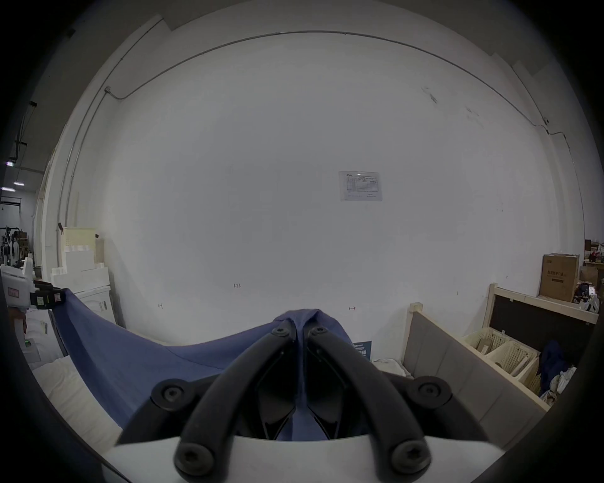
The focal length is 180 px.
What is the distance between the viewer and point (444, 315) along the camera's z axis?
0.832 m

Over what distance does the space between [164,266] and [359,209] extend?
1.236m

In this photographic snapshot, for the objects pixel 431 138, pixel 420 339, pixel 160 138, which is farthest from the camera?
pixel 160 138

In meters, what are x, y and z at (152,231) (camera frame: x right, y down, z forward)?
(-1.024, -0.073, 0.936)

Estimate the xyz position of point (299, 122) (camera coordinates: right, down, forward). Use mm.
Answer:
(-18, -682, 878)

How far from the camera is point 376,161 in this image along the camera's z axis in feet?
2.816

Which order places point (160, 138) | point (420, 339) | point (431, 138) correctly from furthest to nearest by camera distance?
point (160, 138) > point (431, 138) > point (420, 339)

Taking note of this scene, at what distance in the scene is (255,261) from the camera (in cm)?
89.8

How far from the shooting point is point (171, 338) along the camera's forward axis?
929mm

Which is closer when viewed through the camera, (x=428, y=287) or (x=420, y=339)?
(x=420, y=339)

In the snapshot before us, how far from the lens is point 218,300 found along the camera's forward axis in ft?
2.983

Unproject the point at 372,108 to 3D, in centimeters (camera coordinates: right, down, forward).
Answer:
(43.8, -83.2, 85.0)

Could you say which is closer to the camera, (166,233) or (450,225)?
(450,225)

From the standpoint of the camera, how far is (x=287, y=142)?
0.883 m

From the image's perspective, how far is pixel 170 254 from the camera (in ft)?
3.044

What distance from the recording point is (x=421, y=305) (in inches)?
30.25

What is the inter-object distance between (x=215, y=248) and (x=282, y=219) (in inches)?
15.99

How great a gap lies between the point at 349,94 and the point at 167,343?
2.102m

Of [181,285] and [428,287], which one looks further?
[181,285]

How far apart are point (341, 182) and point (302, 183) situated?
0.202 m

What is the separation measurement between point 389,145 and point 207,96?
4.320 feet

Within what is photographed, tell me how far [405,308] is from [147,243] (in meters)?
1.706

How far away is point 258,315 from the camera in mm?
897
